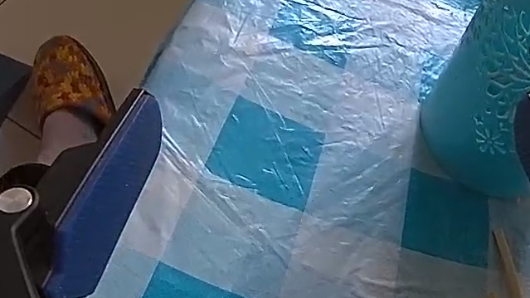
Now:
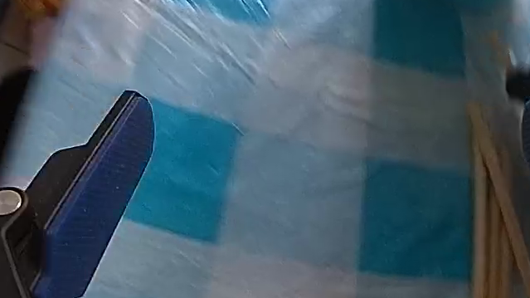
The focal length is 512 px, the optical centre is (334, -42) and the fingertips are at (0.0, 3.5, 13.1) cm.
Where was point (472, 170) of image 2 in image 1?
out of view
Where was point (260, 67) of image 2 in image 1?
[294, 251]
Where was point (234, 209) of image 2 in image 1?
out of view
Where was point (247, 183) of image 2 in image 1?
out of view
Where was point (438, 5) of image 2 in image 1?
[468, 192]
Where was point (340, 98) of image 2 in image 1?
[367, 285]
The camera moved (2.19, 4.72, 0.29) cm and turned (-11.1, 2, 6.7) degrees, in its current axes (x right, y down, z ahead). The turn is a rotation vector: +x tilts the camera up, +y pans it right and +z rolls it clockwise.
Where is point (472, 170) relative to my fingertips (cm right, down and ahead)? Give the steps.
Same point in image 1: out of view, so can't triangulate
Estimated depth ~ 22.9 cm
Right of the camera ~ 6.7 cm
Down from the camera ~ 10.4 cm
Offset = (right, down, depth) - fingertips = (6.7, 10.4, 22.9) - (0.0, 3.5, 13.1) = (6.7, 6.9, 9.8) cm
Between the fingers? no
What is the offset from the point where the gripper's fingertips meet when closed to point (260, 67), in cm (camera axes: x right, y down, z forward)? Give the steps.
Same point in image 1: (294, 251)
Lens distortion: too large to triangulate
Estimated depth ~ 23.6 cm
Right of the camera ~ -3.5 cm
Down from the camera ~ 5.2 cm
Offset = (right, down, depth) - fingertips = (-3.5, 5.2, 23.6) - (0.0, 3.5, 13.1) = (-3.5, 1.7, 10.5) cm
Between the fingers? no
